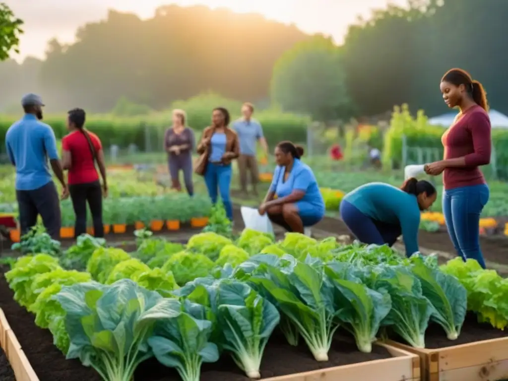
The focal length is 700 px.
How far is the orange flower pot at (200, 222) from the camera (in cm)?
976.6
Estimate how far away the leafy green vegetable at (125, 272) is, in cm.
453.5
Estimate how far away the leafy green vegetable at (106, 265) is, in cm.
522.7
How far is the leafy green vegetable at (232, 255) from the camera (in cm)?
510.5
